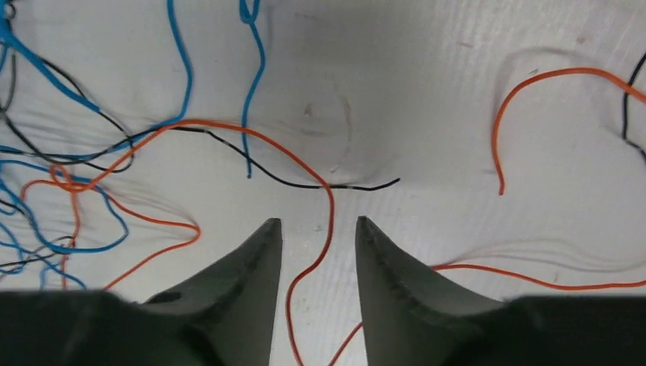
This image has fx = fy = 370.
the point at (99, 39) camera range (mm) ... 153
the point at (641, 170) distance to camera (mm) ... 152
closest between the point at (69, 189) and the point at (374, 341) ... point at (374, 341)
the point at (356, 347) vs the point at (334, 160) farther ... point at (356, 347)
